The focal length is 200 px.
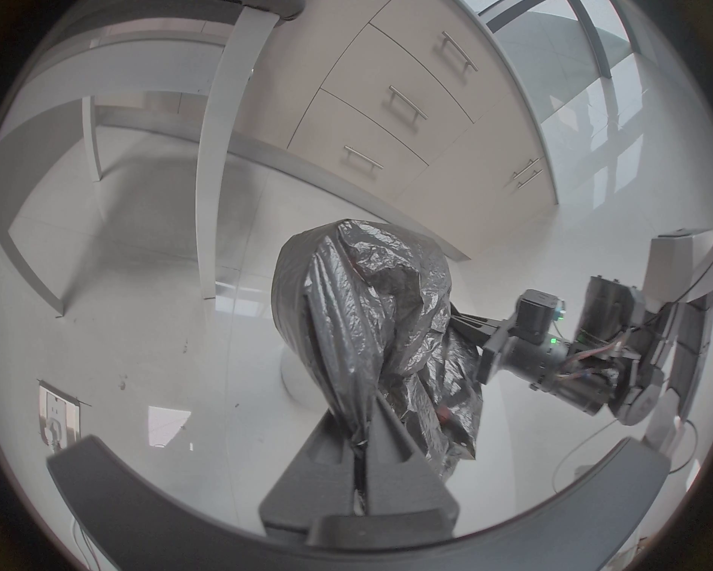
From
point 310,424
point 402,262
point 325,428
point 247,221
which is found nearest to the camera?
point 325,428

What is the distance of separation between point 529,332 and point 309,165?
0.769m

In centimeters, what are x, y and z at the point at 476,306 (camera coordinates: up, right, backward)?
(-13.4, 76.9, -112.7)

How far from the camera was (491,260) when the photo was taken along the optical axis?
3.584 ft

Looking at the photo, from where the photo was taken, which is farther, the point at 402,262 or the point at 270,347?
the point at 270,347

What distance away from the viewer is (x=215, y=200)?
0.567 ft

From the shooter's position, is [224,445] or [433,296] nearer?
[433,296]

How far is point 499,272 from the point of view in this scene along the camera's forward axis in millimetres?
1035

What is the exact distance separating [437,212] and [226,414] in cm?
100.6

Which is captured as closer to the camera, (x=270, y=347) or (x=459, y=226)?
(x=270, y=347)

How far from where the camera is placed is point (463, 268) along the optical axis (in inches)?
49.57

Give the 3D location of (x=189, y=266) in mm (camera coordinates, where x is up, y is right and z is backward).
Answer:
(41, -352, -331)

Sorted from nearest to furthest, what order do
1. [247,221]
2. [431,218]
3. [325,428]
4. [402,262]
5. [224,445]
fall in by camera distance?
[325,428] < [402,262] < [224,445] < [247,221] < [431,218]

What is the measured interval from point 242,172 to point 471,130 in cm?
78.5

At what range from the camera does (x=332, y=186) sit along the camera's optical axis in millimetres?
738

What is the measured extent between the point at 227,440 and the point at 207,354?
15.7cm

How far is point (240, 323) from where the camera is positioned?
35.3 cm

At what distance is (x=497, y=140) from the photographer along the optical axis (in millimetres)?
517

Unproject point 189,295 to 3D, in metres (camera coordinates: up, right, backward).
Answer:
(-0.019, -0.329, -0.309)

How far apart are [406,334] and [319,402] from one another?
35.7 cm

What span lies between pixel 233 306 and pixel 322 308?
1.264 feet

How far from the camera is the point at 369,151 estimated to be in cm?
57.3

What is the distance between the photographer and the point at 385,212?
0.882 meters
